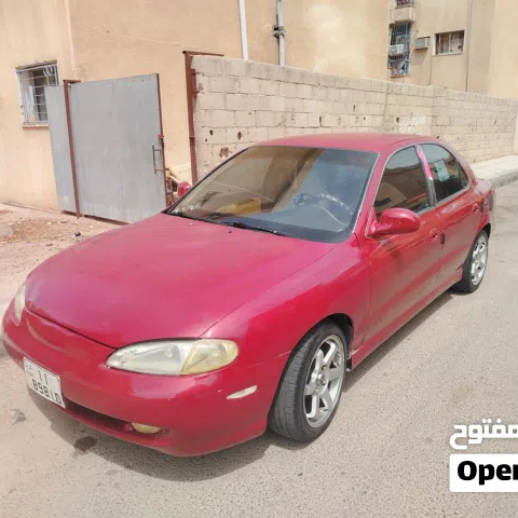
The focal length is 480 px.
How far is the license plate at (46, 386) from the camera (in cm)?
201.6
